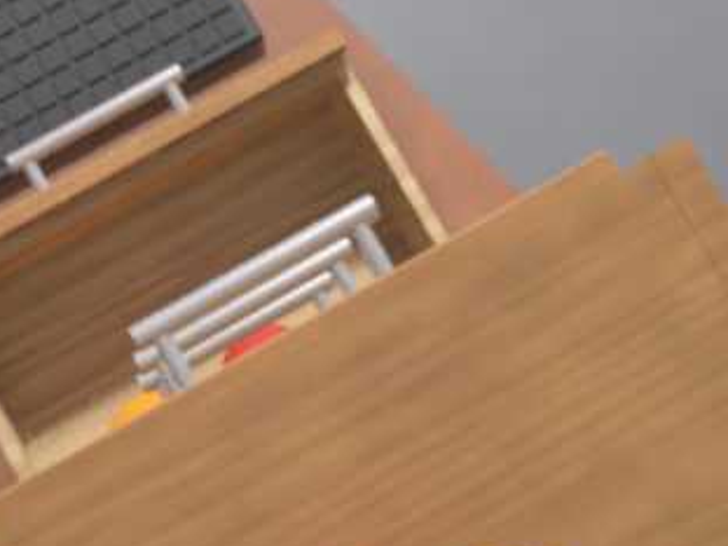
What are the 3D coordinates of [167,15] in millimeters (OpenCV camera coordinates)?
(-132, -173, 1353)

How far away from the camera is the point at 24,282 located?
120.5 cm

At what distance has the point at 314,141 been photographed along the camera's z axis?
1.234 meters

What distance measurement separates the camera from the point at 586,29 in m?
2.279

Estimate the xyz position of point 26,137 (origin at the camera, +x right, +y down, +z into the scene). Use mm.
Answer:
(-224, -90, 1332)

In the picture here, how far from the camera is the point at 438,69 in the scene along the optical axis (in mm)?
2256

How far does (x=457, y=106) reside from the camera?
2.252 meters

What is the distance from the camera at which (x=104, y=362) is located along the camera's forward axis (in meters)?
1.203

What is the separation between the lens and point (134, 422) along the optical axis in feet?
2.542

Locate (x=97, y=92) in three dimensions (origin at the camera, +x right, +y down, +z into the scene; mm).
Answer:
(-178, -120, 1341)

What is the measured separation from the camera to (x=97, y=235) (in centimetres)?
121.3

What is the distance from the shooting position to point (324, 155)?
4.045ft
